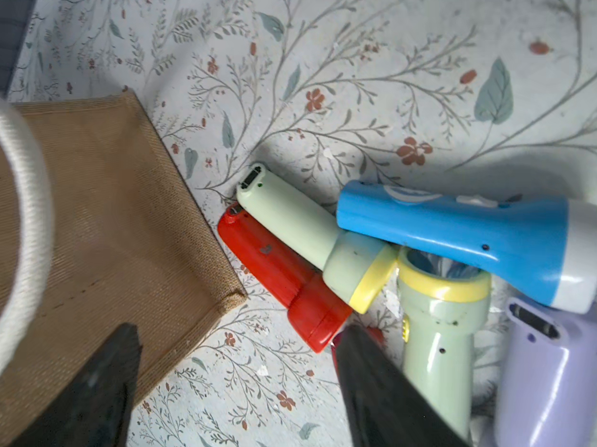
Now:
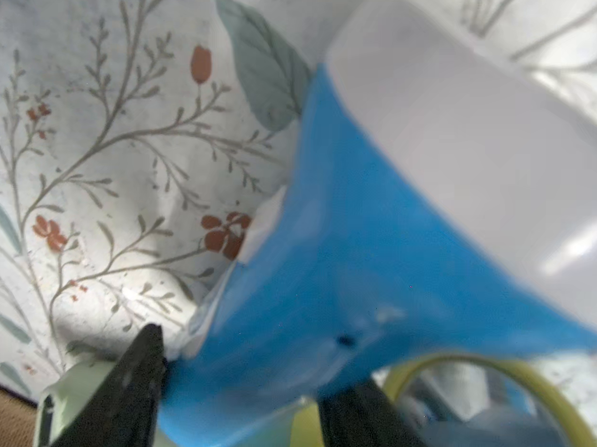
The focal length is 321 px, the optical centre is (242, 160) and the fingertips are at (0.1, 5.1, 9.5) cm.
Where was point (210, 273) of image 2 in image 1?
[386, 165]
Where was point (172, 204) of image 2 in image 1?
[398, 123]
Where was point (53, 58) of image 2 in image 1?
[402, 34]
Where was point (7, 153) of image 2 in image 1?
[334, 54]
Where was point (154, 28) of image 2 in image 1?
[460, 52]
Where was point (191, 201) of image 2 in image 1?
[409, 127]
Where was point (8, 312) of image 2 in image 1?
[235, 125]
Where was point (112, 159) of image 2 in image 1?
[387, 87]
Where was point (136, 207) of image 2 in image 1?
[377, 114]
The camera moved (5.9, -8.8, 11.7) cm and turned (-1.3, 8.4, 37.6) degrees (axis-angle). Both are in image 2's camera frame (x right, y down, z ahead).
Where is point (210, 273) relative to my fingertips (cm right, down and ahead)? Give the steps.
Match in image 1: (386, 165)
Lens distortion: small
Corrected for the turn = (386, 165) rotated by (1.3, -8.4, -37.6) degrees = (309, 88)
Disparity in y = 88 - 273 = -185 px
Pixels from centre = 88 - 160 = -72 px
Depth = (focal length * move down - pixels from centre * move ahead) / disparity = (321 * (-8.8) - (-72) * 11.7) / (-185) = (-2824.8 - (-842.4)) / (-185) = -1982.4 / (-185) = 10.7 cm
Right of the camera ~ -1.0 cm
Down from the camera ~ 3.5 cm
From the fingertips = (right, down, depth) - fingertips = (-1.0, 3.5, 10.7) - (0.1, 5.1, 9.5) = (-1.1, -1.6, 1.2) cm
If I closed now, would that point be between the fingertips? no
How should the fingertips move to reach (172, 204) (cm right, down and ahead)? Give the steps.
Match in image 1: (398, 123)
Lens distortion: small
Corrected for the turn = (398, 123) rotated by (1.3, -8.4, -37.6) degrees = (293, 49)
Disparity in y = 49 - 204 = -155 px
Pixels from centre = 49 - 160 = -111 px
Depth = (focal length * move down - pixels from centre * move ahead) / disparity = (321 * (-8.8) - (-111) * 11.7) / (-155) = (-2824.8 - (-1298.7)) / (-155) = -1526.1 / (-155) = 9.8 cm
Right of the camera = (x - centre x) * depth / focal length = (172 - 242) * 9.8 / 321 = -2.1 cm
Down from the camera = (y - centre y) * depth / focal length = (204 - 160) * 9.8 / 321 = 1.3 cm
From the fingertips = (right, down, depth) - fingertips = (-2.1, 1.3, 9.8) - (0.1, 5.1, 9.5) = (-2.2, -3.8, 0.3) cm
If I closed now, would that point be between the fingertips? no
